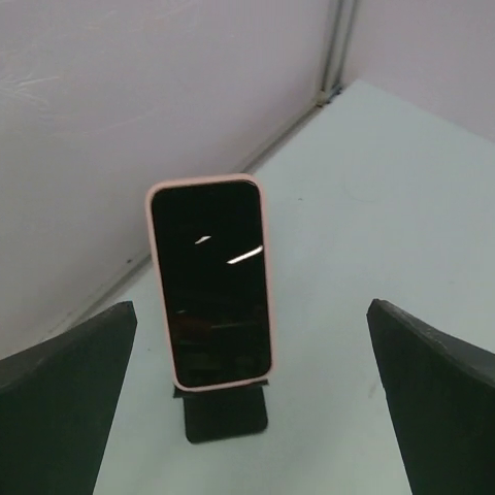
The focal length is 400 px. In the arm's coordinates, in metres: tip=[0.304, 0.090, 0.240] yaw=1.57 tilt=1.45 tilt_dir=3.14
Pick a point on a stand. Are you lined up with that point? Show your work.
Stand: at (228, 413)
Spot straight below the gripper: (246, 416)
Gap right in the picture ≈ -0.016 m
Gap up in the picture ≈ 0.004 m
Picture right, in the arm's axes = (cos(yaw), sin(yaw)) = (cos(1.57), sin(1.57)) = (0.001, 1.000)
Picture up, in the arm's axes = (-sin(yaw), cos(yaw)) = (-1.000, 0.001)
Move = gap right × picture right + gap up × picture up = -0.016 × (0.001, 1.000) + 0.004 × (-1.000, 0.001) = (-0.004, -0.016) m
New position = tip + move = (0.304, 0.090) + (-0.004, -0.016) = (0.300, 0.074) m
Length of the move = √((-0.004)² + (-0.016)²) = 0.016 m
Lined up (within 0.02 m)? 0.016 < 0.02, so yes
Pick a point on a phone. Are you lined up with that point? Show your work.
Phone: at (205, 222)
Spot straight below the gripper: (246, 416)
Gap right in the picture ≈ -0.028 m
Gap up in the picture ≈ 0.087 m
Picture right, in the arm's axes = (cos(yaw), sin(yaw)) = (cos(1.57), sin(1.57)) = (0.001, 1.000)
Picture up, in the arm's axes = (-sin(yaw), cos(yaw)) = (-1.000, 0.001)
Move = gap right × picture right + gap up × picture up = -0.028 × (0.001, 1.000) + 0.087 × (-1.000, 0.001) = (-0.087, -0.028) m
New position = tip + move = (0.304, 0.090) + (-0.087, -0.028) = (0.217, 0.062) m
Length of the move = √((-0.087)² + (-0.028)²) = 0.091 m
Lined up (within 0.02 m)? 0.091 ≥ 0.02, so no
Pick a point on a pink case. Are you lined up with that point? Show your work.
Pink case: at (168, 185)
Spot straight below the gripper: (246, 416)
Gap right in the picture ≈ -0.049 m
Gap up in the picture ≈ 0.100 m
Picture right, in the arm's axes = (cos(yaw), sin(yaw)) = (cos(1.57), sin(1.57)) = (0.001, 1.000)
Picture up, in the arm's axes = (-sin(yaw), cos(yaw)) = (-1.000, 0.001)
Move = gap right × picture right + gap up × picture up = -0.049 × (0.001, 1.000) + 0.100 × (-1.000, 0.001) = (-0.100, -0.049) m
New position = tip + move = (0.304, 0.090) + (-0.100, -0.049) = (0.204, 0.041) m
Length of the move = √((-0.100)² + (-0.049)²) = 0.111 m
Lined up (within 0.02 m)? 0.111 ≥ 0.02, so no
